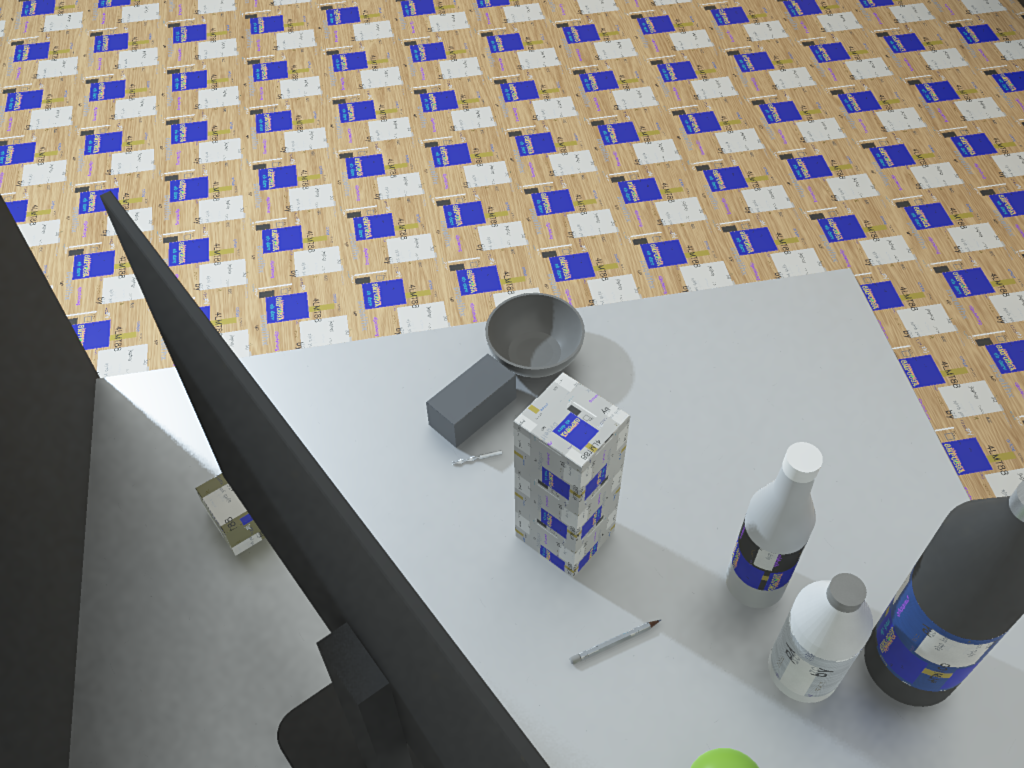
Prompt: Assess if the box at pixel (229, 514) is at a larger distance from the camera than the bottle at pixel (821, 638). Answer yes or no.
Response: yes

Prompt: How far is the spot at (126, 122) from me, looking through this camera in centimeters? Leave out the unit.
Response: 265.1

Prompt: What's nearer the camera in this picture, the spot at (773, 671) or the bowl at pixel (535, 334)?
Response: spot at (773, 671)

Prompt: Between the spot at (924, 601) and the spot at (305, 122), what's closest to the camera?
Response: spot at (924, 601)

